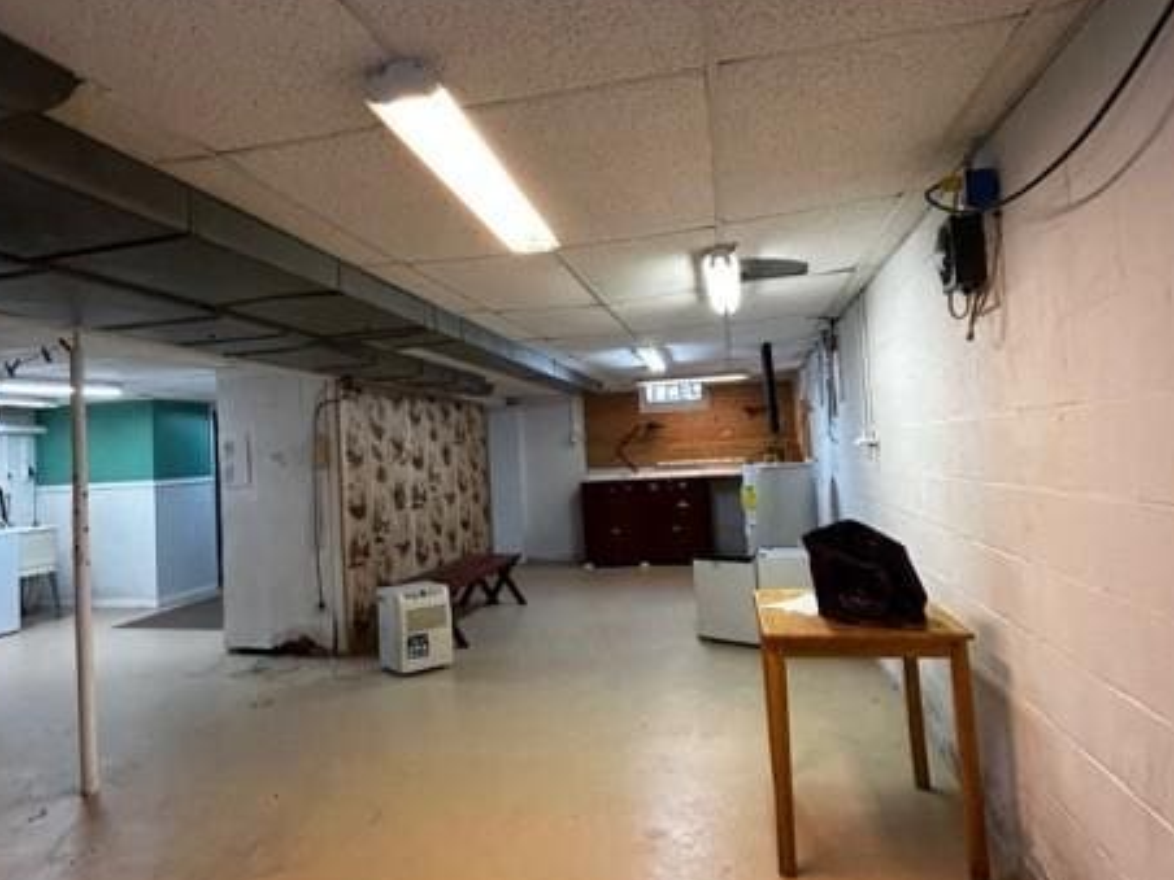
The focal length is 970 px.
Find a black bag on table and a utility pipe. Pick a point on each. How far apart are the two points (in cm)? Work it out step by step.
Black bag on table: at (863, 577), depth ≈ 317.8 cm
Utility pipe: at (81, 572), depth ≈ 414.0 cm
Gap in the image plane ≈ 299.0 cm
Depth gap = 414.0 − 317.8 = 96.2 cm
Total distance = √(gap in the image plane² + depth gap²) = √(299.0² + 96.2²) = 314.1 cm
